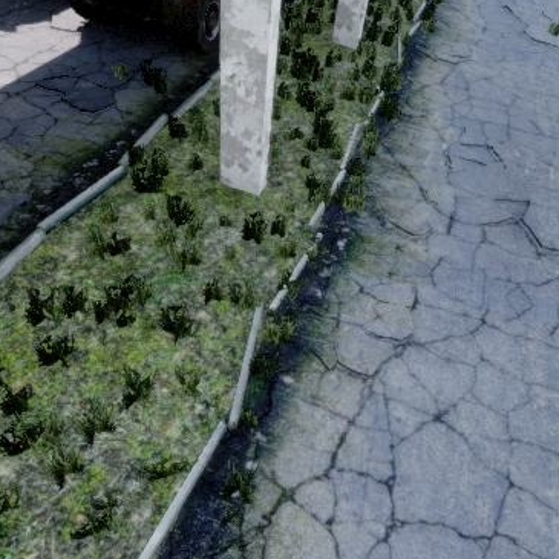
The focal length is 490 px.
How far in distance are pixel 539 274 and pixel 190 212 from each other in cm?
496

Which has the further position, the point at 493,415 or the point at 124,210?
the point at 124,210

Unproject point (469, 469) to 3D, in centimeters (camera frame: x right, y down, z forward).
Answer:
(192, 190, 478)

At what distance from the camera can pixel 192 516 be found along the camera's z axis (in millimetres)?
4402

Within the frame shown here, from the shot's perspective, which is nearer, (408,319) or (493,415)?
(493,415)

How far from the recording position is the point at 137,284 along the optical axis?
18.5 ft

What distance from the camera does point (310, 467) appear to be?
472cm

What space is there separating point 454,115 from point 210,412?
7741 millimetres

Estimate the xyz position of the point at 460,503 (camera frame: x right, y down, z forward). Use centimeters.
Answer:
(174, 212, 457)

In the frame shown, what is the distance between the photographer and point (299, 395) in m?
5.20

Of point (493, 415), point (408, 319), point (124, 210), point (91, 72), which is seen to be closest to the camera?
point (493, 415)

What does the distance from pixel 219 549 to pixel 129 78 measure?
308 inches

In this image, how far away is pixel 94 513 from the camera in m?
4.39

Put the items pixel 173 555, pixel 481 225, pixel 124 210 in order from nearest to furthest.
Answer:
pixel 173 555 → pixel 124 210 → pixel 481 225

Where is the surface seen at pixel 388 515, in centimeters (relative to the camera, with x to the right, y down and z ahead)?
(101, 215, 447)

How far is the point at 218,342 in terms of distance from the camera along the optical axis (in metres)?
5.57

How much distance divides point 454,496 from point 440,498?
0.14 metres

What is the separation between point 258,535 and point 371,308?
2825 millimetres

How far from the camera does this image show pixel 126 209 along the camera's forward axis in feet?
22.5

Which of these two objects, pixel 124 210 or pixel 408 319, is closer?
pixel 408 319

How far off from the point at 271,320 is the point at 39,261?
2.82 m

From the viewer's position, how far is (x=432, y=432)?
5.01 m

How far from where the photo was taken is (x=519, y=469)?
4.80 m
